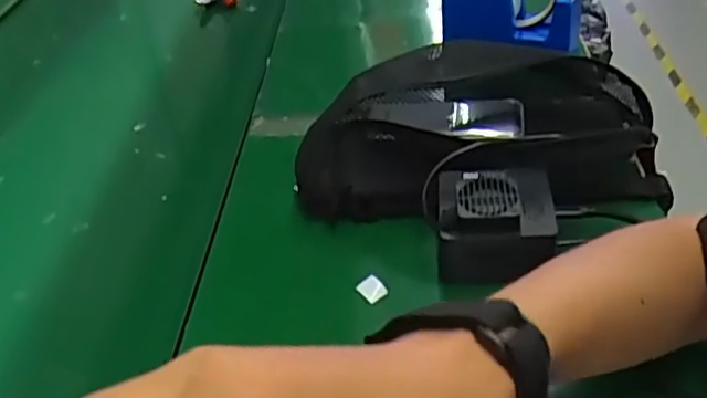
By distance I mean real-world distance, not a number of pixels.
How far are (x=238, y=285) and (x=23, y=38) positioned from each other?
22.67 inches

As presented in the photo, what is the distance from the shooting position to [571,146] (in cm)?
47.8

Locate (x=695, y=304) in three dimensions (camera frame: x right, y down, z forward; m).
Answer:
(0.171, 0.053, 0.337)

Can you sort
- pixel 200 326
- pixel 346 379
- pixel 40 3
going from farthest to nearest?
pixel 40 3
pixel 200 326
pixel 346 379

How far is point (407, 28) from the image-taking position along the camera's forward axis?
896mm

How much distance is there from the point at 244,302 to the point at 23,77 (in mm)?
509

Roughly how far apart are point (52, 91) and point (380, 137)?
450 millimetres

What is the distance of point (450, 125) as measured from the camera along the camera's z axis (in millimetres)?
563

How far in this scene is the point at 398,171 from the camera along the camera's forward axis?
0.519 meters

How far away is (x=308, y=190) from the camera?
536mm

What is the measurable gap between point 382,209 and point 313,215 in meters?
0.056

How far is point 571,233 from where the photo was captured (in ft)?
1.583

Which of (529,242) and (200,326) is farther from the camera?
(200,326)

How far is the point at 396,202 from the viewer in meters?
0.527

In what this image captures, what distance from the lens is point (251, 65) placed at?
804mm

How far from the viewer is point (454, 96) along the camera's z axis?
0.549 meters

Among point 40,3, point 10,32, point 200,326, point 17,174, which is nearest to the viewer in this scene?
point 200,326

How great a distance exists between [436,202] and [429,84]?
10.1 centimetres

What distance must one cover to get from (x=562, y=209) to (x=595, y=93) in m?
0.155

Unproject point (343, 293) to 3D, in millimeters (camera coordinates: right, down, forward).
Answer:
(-7, 67, 476)

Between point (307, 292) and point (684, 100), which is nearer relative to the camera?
point (307, 292)

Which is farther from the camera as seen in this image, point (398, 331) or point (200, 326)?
point (200, 326)

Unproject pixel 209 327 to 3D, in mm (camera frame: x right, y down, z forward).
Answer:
(-105, 94, 490)
